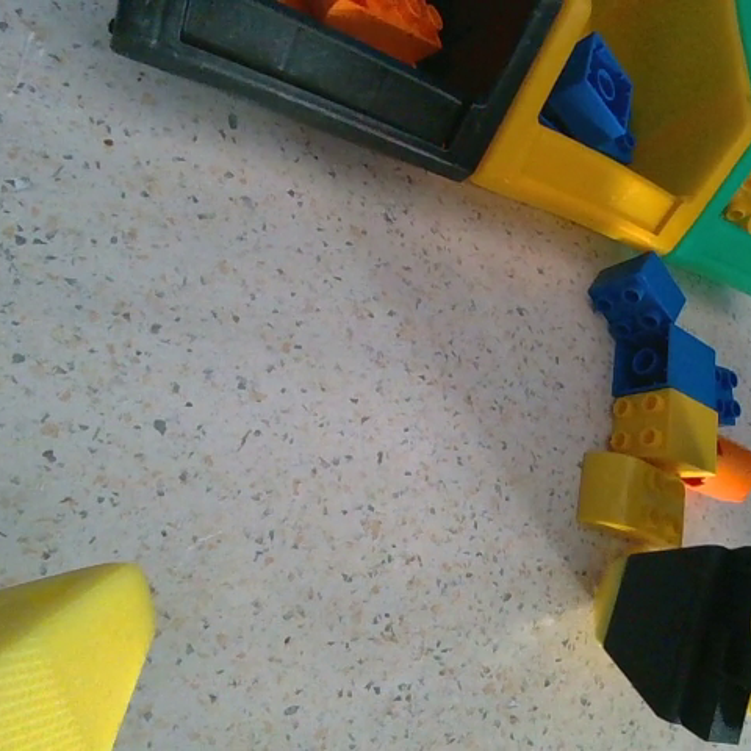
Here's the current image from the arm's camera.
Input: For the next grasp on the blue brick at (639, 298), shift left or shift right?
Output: Right.
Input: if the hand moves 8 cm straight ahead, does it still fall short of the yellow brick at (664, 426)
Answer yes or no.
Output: Yes.
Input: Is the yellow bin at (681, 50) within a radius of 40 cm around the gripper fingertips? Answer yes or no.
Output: Yes.
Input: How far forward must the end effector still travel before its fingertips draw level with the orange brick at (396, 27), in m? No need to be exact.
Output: 0.16 m.
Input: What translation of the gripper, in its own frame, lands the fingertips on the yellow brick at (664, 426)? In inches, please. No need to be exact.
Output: 4 in to the right; 3 in down; 6 in forward.
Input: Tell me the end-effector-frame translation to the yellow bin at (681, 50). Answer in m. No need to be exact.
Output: 0.11 m to the right; 0.08 m up; 0.26 m forward.
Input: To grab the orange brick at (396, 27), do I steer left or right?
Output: Left.
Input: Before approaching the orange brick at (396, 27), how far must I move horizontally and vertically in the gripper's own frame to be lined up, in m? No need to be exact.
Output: 0.02 m to the left; 0.08 m up.
